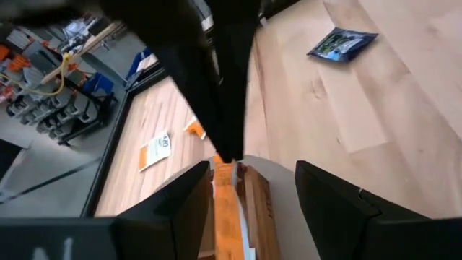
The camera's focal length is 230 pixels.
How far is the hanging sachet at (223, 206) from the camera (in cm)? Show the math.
Actual size: about 1.3 cm
Edges: (214, 207), (240, 206)
Apparent size = sqrt((240 - 214)^2 + (207 - 206)^2) = 26 px
Distance = focal length * actual size / apparent size = 230 * 1.3 / 26 = 11.5 cm
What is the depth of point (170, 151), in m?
0.438
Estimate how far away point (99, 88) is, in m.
2.955
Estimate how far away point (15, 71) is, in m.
2.169
